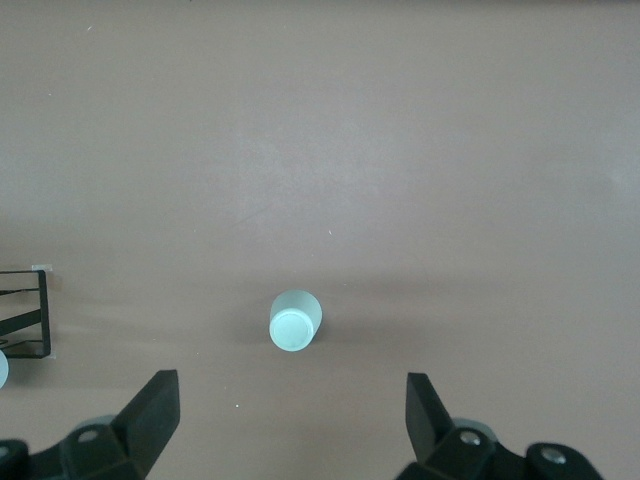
### Find a green cup and give the pixel. If it isn't there, say N/A.
(296, 320)

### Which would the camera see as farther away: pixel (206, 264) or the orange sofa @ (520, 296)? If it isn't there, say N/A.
N/A

### How far is pixel (378, 350) from pixel (433, 146)? Roughly is fine. Write numbers in words.
Three hundred eight millimetres

### distance from camera to pixel (615, 276)? Roughly is fine. Write numbers in words.
Five hundred sixty-three millimetres

